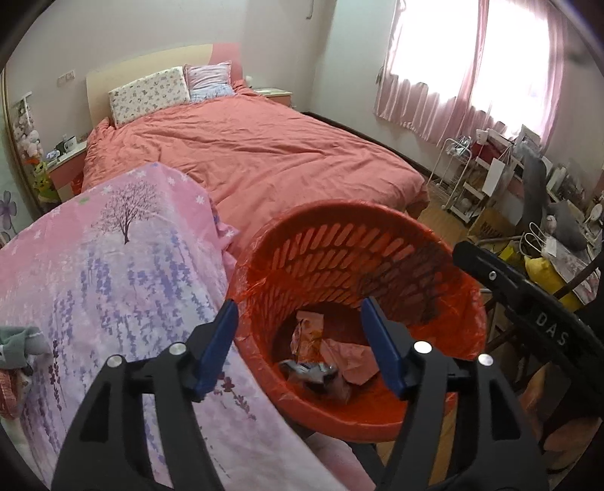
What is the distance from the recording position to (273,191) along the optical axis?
71.8cm

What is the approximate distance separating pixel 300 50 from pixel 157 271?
9.860 ft

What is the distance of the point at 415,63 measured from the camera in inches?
58.35

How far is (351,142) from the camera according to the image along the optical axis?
42.98 inches

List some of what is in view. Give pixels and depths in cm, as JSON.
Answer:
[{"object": "crumpled orange snack wrapper", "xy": [307, 332], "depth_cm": 41.0}, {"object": "silvery foil bag", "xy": [305, 368], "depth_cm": 33.7}, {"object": "pink floral bedspread", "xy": [113, 264], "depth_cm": 18.8}]

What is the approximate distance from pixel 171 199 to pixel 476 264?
33.2 centimetres

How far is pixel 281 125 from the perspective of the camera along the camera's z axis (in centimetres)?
119.4

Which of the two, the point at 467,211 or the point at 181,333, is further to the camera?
the point at 467,211

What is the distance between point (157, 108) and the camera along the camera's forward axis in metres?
1.31

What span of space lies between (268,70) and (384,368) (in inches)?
111.27

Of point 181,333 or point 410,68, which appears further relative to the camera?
point 410,68

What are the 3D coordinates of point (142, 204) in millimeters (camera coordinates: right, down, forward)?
(-210, -56, 253)

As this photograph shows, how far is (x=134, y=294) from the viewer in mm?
173

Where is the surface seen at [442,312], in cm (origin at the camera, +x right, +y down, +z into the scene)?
(19.0, 8.8, 26.0)

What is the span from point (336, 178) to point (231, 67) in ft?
6.12

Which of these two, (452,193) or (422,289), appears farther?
(452,193)

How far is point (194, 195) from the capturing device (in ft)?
1.35

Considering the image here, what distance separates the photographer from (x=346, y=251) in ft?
1.18
